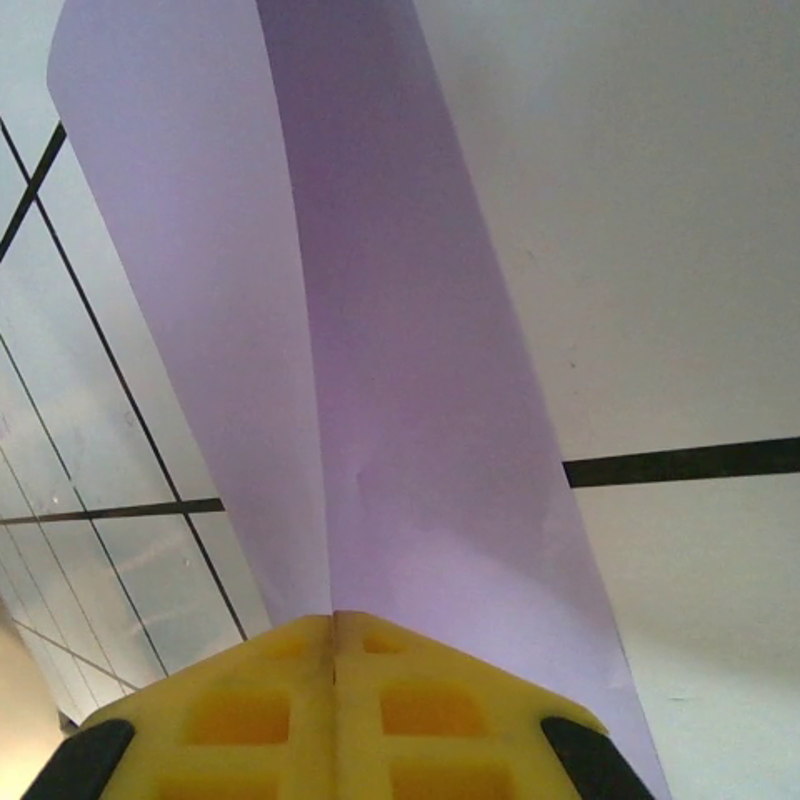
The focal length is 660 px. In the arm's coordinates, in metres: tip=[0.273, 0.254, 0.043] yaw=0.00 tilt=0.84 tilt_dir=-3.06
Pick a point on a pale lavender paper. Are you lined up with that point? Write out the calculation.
Pale lavender paper: at (364, 409)
Going straight down, the gripper lands at: (460, 552)
Error right in the image ≈ -0.022 m
Error up in the image ≈ 0.018 m
Image right, in the arm's axes = (cos(yaw), sin(yaw)) = (cos(0.00), sin(0.00)) = (1.000, 0.000)
Image up, in the arm's axes = (-sin(yaw), cos(yaw)) = (0.000, 1.000)
Move = error right × image right + error up × image up = -0.022 × (1.000, 0.000) + 0.018 × (0.000, 1.000) = (-0.022, 0.018) m
Goal = tip + move = (0.273, 0.254) + (-0.022, 0.018) = (0.251, 0.272) m
Distance to move = √((-0.022)² + 0.018²) = 0.028 m
Lined up (within 0.02 m)? 0.028 ≥ 0.02, so no
